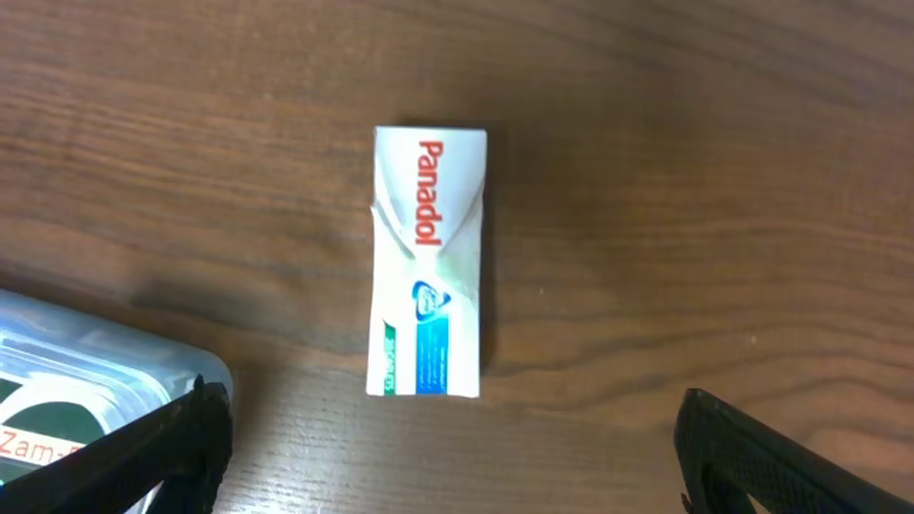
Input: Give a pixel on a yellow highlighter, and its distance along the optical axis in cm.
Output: yellow highlighter not visible
